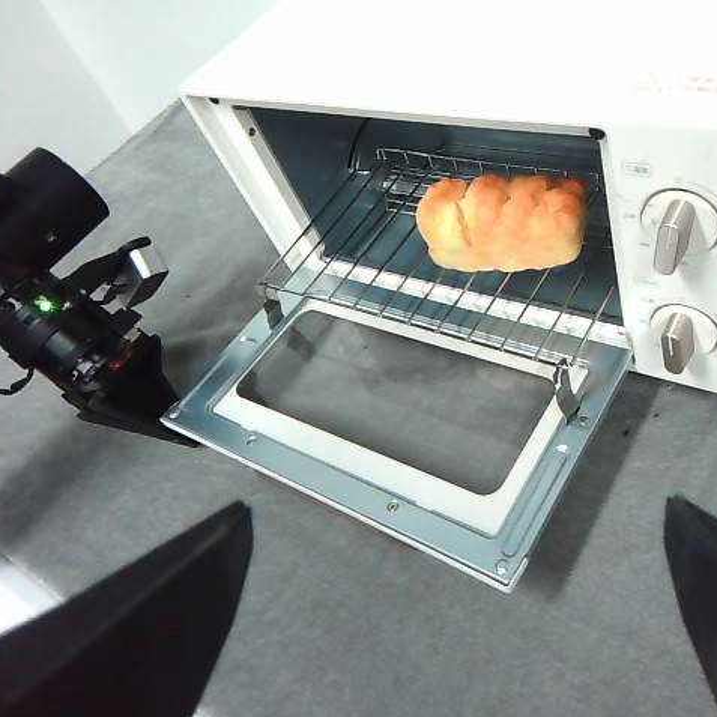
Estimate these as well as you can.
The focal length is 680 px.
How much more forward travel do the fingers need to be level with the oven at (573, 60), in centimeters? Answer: about 24.6 cm
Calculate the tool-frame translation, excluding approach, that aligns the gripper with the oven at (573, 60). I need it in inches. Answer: 2.1 in right and 3.4 in up
